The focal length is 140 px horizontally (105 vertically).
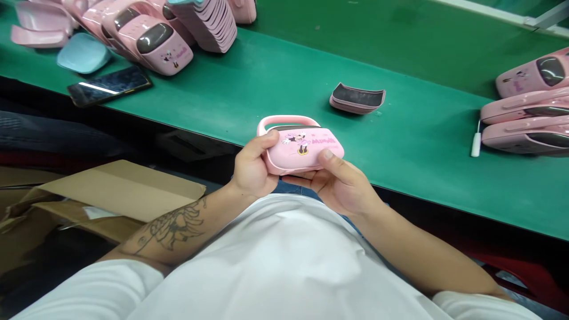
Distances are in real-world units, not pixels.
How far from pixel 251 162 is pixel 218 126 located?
0.211 meters

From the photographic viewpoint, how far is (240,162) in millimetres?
168

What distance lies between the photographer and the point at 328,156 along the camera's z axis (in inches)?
6.28

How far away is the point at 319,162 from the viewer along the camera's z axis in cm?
16.5

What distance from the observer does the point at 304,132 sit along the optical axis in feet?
0.589

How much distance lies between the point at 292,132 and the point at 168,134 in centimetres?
77.0

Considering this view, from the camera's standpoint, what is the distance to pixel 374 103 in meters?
0.306

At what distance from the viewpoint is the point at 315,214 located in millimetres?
265

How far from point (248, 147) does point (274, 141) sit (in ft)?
0.105

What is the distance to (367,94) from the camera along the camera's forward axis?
313mm

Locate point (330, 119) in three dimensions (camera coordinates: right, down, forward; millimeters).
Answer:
(111, -131, 336)

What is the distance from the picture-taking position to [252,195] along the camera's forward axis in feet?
0.632

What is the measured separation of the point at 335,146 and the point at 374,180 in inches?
8.89

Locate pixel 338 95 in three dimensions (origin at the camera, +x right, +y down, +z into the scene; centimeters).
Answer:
(11.8, -18.9, 30.5)

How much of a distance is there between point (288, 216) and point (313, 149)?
0.167m

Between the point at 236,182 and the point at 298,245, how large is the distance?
14.3cm

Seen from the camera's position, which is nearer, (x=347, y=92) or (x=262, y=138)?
(x=262, y=138)

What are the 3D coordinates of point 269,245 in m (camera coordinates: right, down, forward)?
(-0.018, 0.139, 0.173)

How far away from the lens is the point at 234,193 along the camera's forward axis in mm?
182
